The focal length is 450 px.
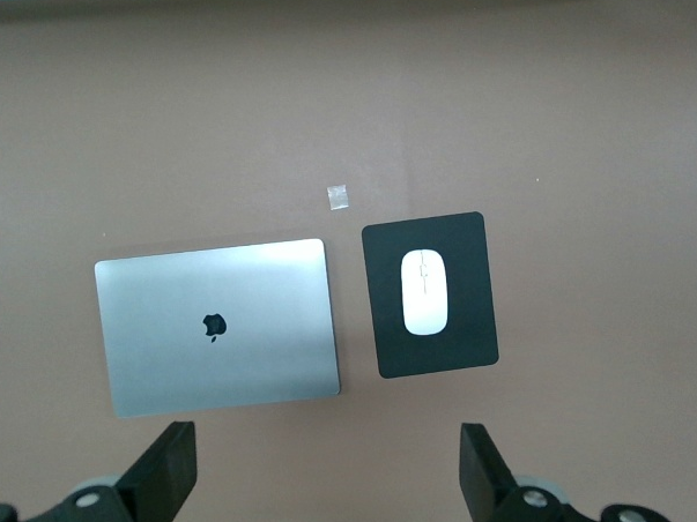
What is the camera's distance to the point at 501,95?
586mm

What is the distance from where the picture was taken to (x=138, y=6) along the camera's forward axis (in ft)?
1.926

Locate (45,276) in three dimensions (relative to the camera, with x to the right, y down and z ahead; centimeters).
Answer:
(-40.7, 2.1, 60.5)

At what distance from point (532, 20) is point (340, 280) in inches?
16.73

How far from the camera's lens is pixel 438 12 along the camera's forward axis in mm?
582

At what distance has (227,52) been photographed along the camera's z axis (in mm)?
588

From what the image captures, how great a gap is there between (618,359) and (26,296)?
0.809m

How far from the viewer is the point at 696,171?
586mm

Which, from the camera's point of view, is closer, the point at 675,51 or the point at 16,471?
the point at 675,51

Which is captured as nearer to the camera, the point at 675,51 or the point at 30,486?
the point at 675,51

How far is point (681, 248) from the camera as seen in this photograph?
23.26 inches

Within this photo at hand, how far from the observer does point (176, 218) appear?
0.600 meters

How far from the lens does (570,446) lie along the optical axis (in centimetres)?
60.5

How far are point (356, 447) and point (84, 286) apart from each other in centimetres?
42.7

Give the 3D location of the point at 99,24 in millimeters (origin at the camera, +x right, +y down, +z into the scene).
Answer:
(-324, -309, 589)

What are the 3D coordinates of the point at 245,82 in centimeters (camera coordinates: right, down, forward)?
(-13.5, -23.4, 59.0)

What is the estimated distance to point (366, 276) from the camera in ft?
1.965

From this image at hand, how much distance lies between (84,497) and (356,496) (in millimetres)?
575

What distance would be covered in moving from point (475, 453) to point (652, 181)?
614mm

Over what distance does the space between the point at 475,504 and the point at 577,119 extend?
591mm
